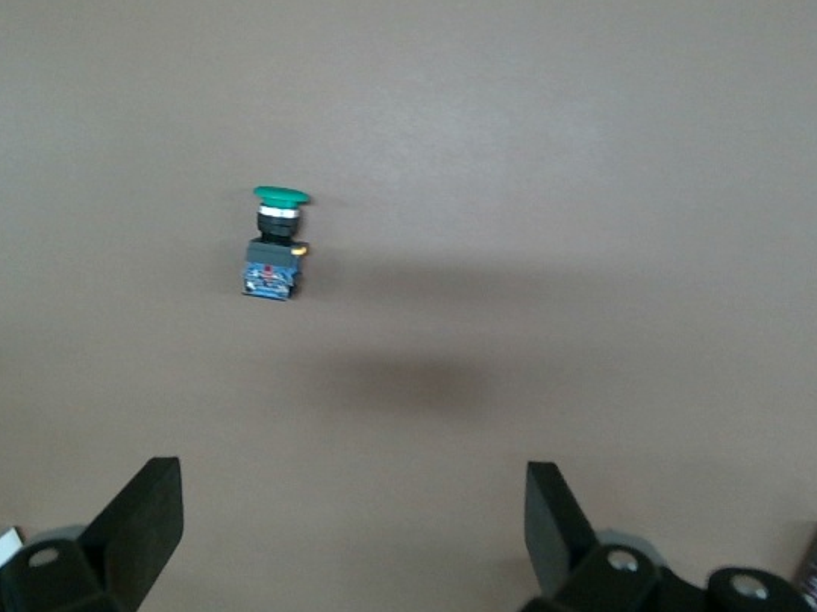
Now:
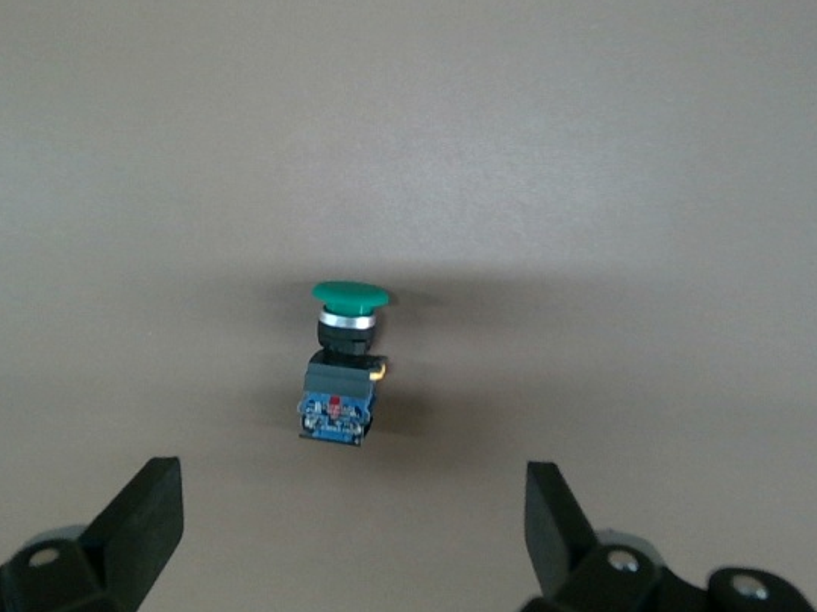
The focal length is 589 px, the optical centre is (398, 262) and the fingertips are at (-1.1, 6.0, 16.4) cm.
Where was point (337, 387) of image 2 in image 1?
[270, 259]
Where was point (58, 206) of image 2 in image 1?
[65, 128]
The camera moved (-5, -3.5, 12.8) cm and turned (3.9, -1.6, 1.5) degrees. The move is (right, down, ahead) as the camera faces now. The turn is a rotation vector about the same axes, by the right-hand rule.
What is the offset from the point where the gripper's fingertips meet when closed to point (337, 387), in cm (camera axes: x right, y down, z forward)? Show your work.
Match in image 1: (270, 259)
Lens distortion: small
Corrected for the turn = (270, 259) rotated by (-3.9, 1.6, -1.5) degrees = (287, 302)
Shift in y = 302 - 387 = -85 px
Pixels from centre = 302 - 262 = 40 px
Depth = (focal length * move down - pixels from centre * move ahead) / shift = (589 * (-3.5) - 40 * 12.8) / (-85) = (-2061.5 - 512) / (-85) = -2573.5 / (-85) = 30.3 cm
Right of the camera = (x - centre x) * depth / focal length = (337 - 398) * 30.3 / 589 = -3.1 cm
Down from the camera = (y - centre y) * depth / focal length = (387 - 262) * 30.3 / 589 = 6.4 cm
From the fingertips = (right, down, depth) - fingertips = (-3.1, 6.4, 30.3) - (-1.1, 6.0, 16.4) = (-2.0, 0.4, 13.9) cm
Is that point where the fingertips would close? no
